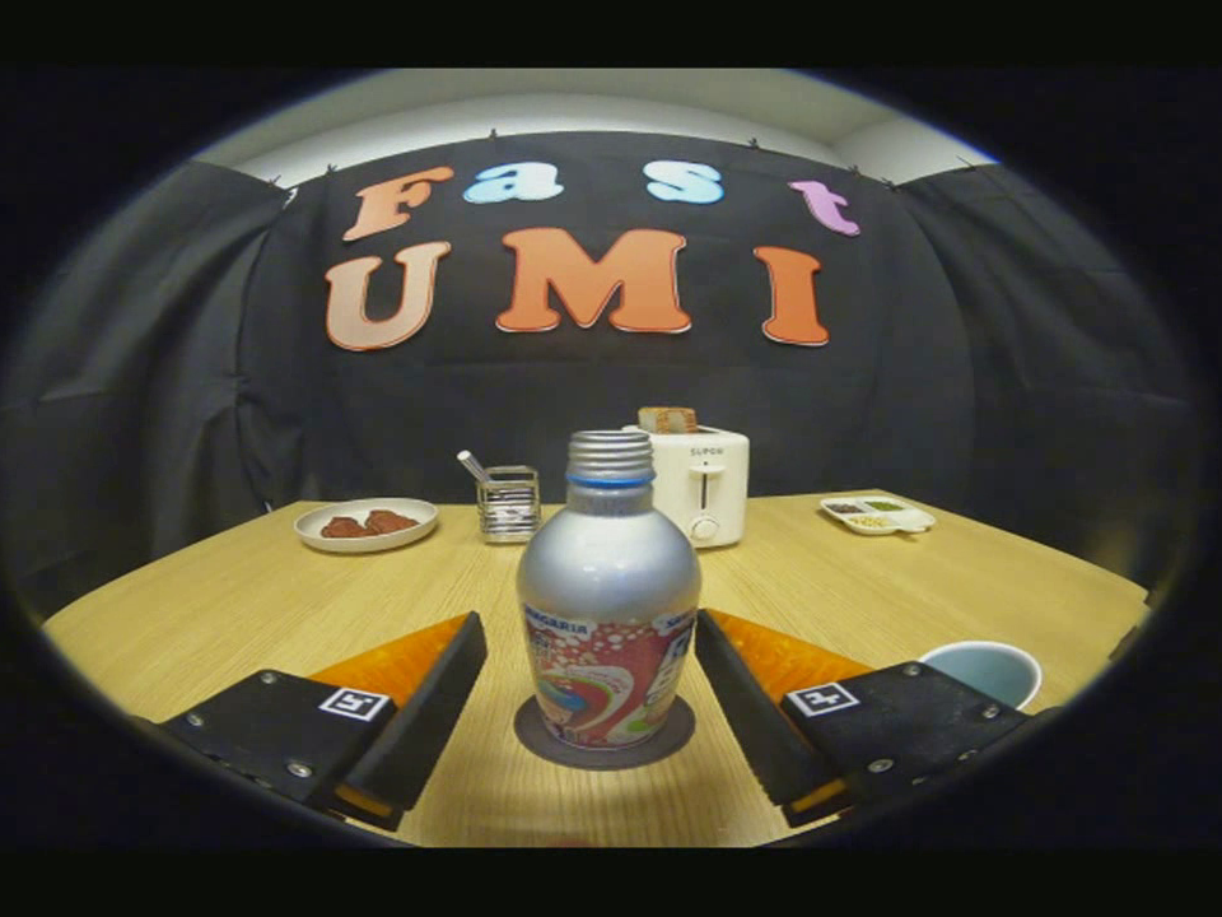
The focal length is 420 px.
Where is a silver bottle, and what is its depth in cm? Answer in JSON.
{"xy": [609, 581], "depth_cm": 11.8}
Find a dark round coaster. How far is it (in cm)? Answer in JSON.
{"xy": [665, 743], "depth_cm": 15.2}
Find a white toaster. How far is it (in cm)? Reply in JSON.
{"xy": [699, 488], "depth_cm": 38.6}
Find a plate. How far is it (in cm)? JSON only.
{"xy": [410, 507], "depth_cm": 54.7}
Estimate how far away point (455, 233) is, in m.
0.615
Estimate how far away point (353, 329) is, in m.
0.662
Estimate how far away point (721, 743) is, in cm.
15.0
